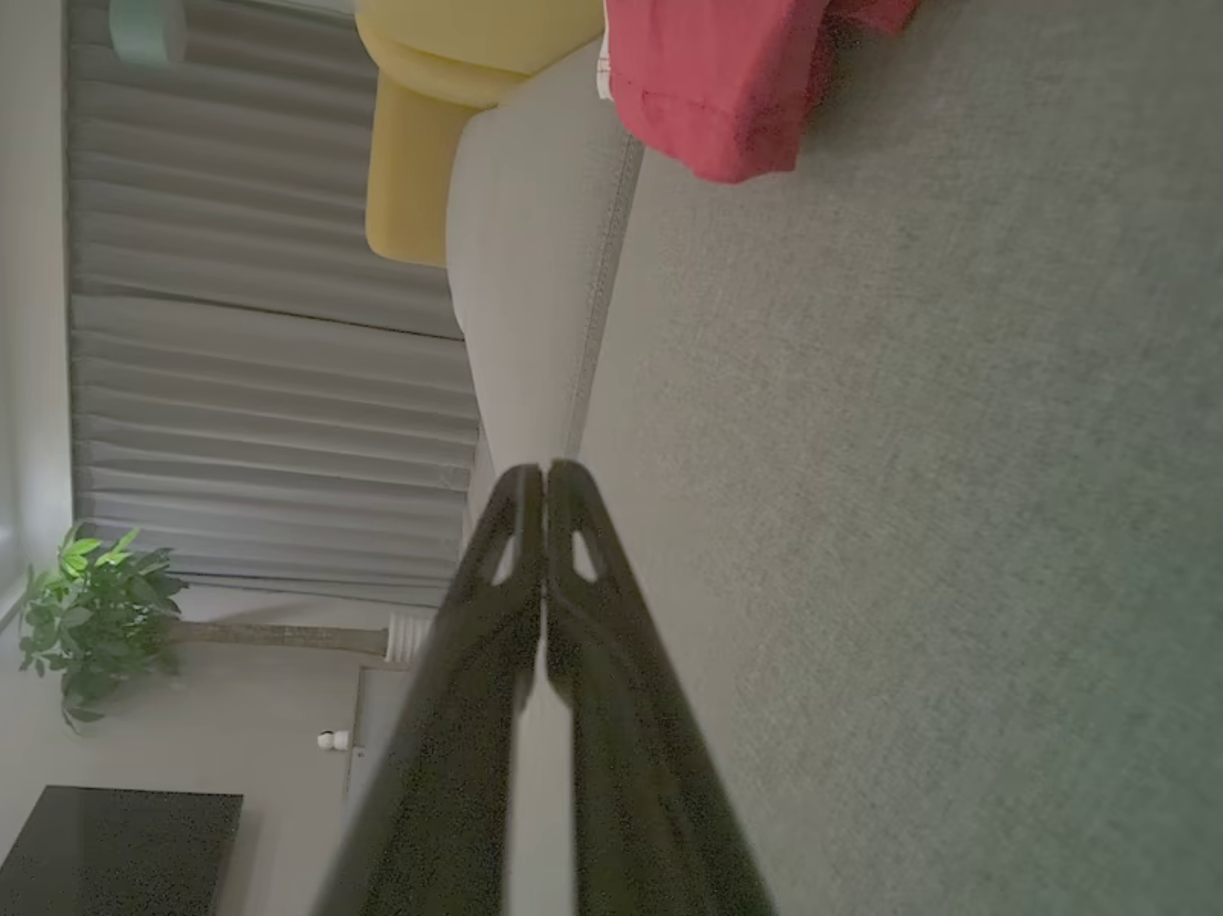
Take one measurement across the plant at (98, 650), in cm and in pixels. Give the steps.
Actual size ≈ 77.3 cm
Edge pixels: (92, 721), (108, 548)
Size in the image = sqrt((108 - 92)^2 + (721 - 548)^2) = 174 px
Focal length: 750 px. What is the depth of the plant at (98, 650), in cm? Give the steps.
Depth = focal length * actual size / size in the image = 750 * 77.3 / 174 = 333.2 cm
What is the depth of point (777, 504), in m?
0.22
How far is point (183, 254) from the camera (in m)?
3.72
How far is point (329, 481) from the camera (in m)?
4.23
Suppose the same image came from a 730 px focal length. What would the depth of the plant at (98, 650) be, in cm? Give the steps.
Depth = focal length * actual size / size in the image = 730 * 77.3 / 174 = 324.3 cm
